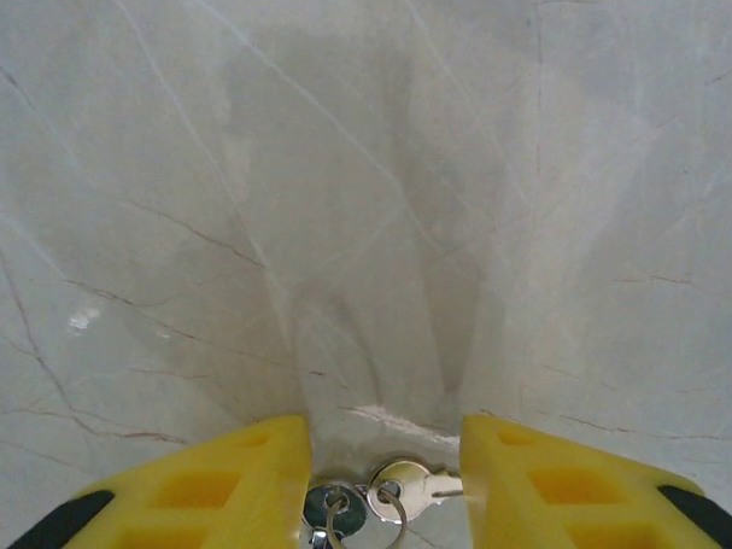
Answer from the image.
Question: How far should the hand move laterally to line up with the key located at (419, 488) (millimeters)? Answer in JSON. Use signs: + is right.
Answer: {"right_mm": 8}

